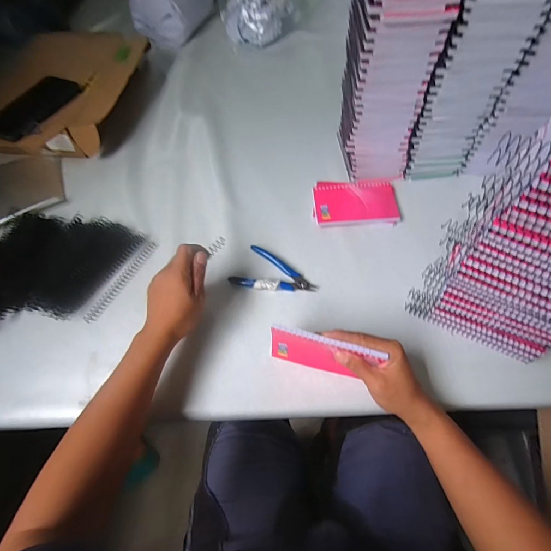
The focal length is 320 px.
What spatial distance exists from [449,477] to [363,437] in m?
0.19

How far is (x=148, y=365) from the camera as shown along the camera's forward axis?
0.35m

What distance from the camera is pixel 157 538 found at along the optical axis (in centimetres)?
100.0

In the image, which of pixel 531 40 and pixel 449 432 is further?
pixel 531 40

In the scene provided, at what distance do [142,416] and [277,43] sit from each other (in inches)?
33.09

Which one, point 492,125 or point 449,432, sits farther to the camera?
point 492,125

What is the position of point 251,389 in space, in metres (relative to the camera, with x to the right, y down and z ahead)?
(-0.031, 0.147, 0.404)

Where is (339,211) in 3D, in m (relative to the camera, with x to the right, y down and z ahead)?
(0.105, -0.102, 0.526)

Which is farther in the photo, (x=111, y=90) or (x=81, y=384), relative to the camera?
(x=111, y=90)

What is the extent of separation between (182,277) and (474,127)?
472 millimetres

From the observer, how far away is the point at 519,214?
262 mm

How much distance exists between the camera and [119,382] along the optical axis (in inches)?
13.42

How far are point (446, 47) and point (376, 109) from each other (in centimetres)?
9.9

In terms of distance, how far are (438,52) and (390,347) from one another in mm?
353

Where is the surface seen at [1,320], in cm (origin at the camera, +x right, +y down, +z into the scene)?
(-39.3, 6.6, 46.1)

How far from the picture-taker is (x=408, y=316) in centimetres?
43.8

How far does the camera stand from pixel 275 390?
404 millimetres

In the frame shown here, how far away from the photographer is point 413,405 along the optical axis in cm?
33.4

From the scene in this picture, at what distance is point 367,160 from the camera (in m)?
0.53

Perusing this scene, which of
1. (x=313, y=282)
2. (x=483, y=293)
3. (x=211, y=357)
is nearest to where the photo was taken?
(x=483, y=293)

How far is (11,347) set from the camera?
0.45m

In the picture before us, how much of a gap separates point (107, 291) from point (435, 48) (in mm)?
537

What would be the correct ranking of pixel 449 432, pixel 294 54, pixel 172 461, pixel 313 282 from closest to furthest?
pixel 449 432 → pixel 313 282 → pixel 294 54 → pixel 172 461
